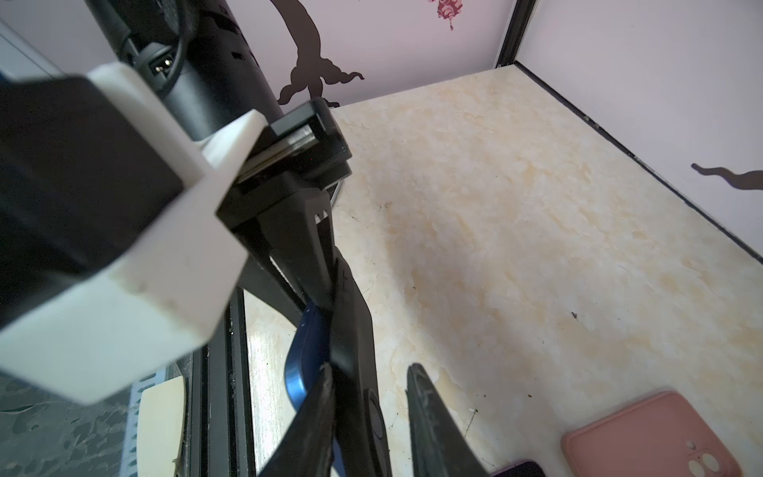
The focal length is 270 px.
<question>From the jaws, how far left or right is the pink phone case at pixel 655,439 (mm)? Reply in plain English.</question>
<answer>Laterally, the pink phone case at pixel 655,439 lies away from the gripper tips by 295mm right.</answer>
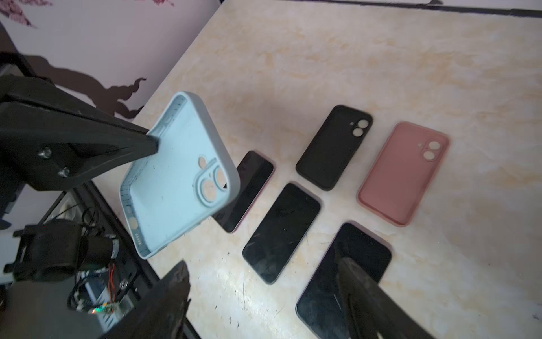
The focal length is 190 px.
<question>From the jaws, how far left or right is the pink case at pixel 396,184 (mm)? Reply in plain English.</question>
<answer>Laterally, the pink case at pixel 396,184 lies away from the gripper tips by 205mm right.</answer>
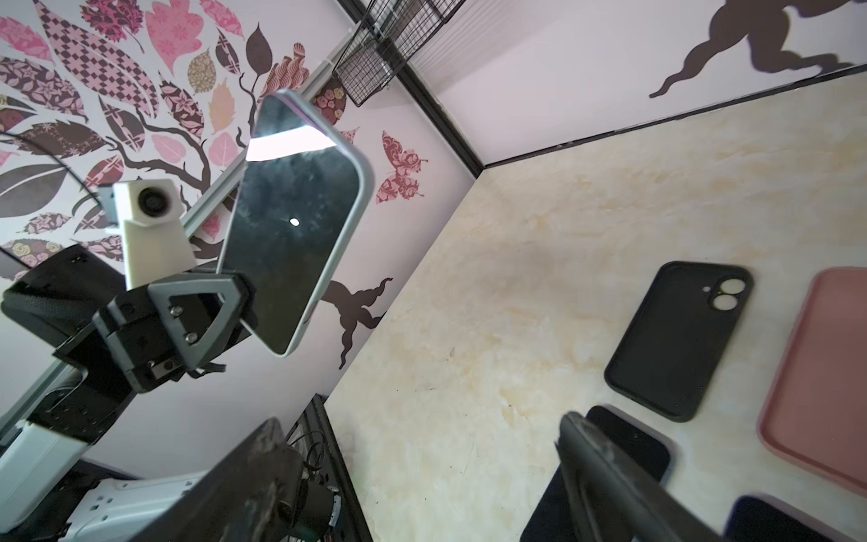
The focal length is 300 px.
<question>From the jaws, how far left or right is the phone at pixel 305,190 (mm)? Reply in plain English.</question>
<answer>Laterally, the phone at pixel 305,190 lies away from the gripper tips by 58mm left.</answer>
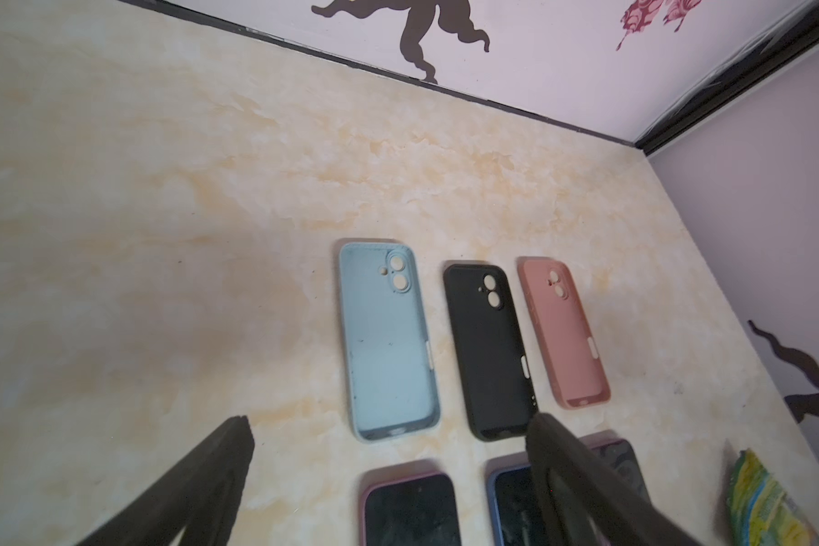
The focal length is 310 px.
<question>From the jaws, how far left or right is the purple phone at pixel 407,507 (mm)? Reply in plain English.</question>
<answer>Laterally, the purple phone at pixel 407,507 lies away from the gripper tips by 16mm right.</answer>
